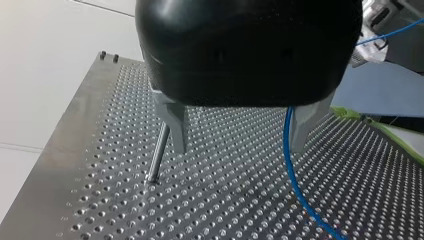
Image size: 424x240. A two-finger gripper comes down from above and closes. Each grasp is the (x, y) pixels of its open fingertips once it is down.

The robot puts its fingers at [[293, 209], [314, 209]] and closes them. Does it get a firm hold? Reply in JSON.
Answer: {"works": true}

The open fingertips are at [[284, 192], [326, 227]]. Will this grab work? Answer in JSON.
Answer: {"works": false, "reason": "blocked"}

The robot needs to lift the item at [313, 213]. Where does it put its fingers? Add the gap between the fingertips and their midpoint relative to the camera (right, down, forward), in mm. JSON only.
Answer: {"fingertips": [[294, 215], [312, 203]], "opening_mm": 52, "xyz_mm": [122, 110, 421]}

